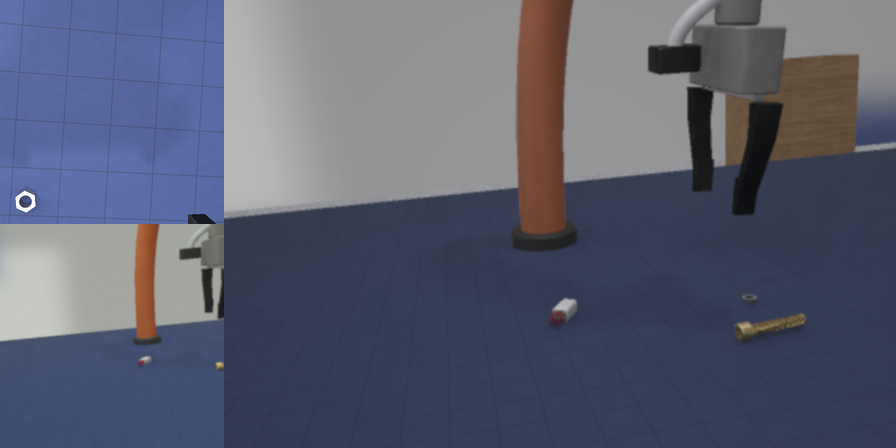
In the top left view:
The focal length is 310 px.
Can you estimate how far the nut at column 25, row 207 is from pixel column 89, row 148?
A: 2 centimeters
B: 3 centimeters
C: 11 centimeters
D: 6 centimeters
D: 6 centimeters
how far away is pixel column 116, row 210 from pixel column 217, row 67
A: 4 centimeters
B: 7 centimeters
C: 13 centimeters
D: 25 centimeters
C: 13 centimeters
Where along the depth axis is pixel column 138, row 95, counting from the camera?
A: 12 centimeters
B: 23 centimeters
B: 23 centimeters
